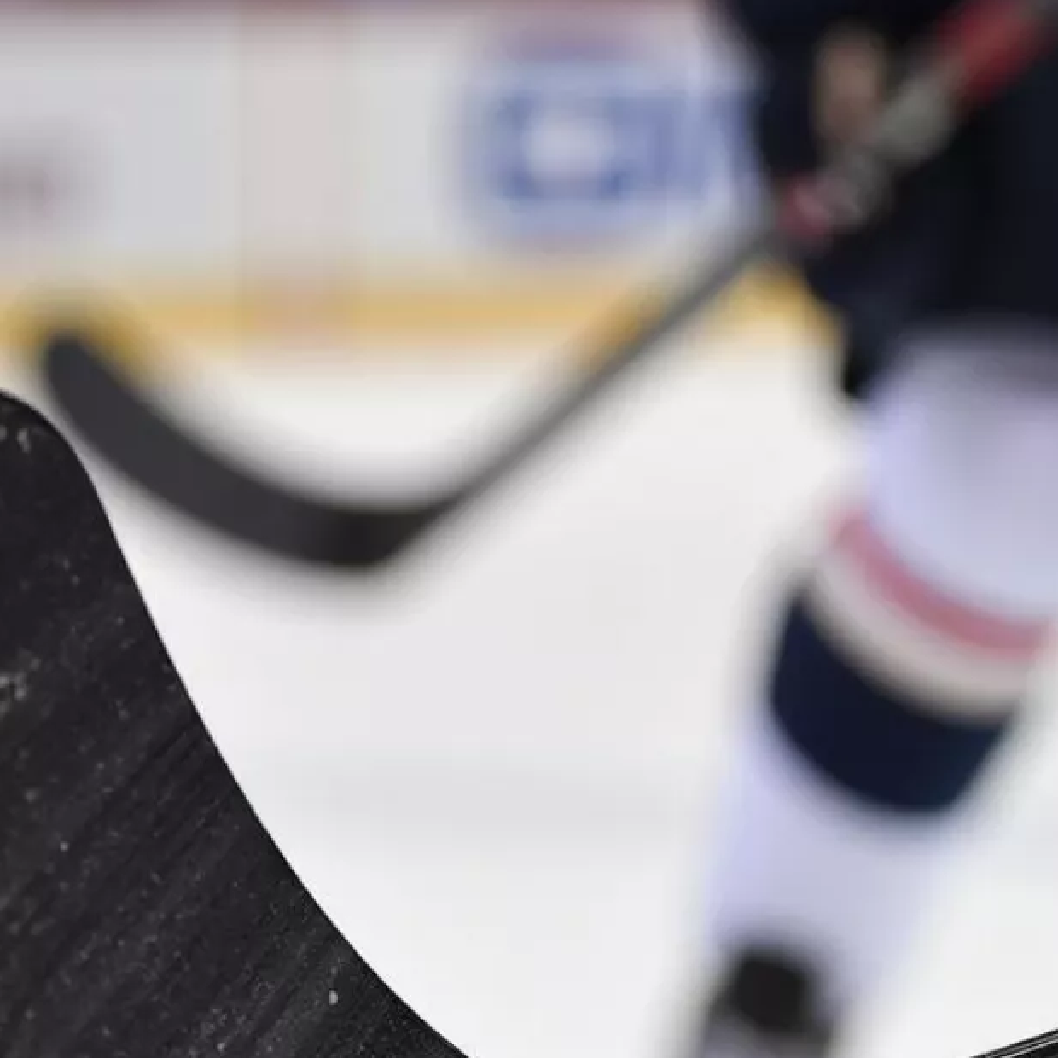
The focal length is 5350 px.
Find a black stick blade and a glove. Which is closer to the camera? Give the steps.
Black stick blade: at (217, 471), depth: about 381.9 cm
Glove: at (816, 43), depth: about 312.5 cm
Compare the depths: 312.5 < 381.9
Closer to the camera: glove
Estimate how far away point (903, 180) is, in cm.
306.5
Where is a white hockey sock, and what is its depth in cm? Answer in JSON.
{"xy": [929, 633], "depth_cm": 310.6}
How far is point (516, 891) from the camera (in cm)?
463.2
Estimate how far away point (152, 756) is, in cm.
212.3
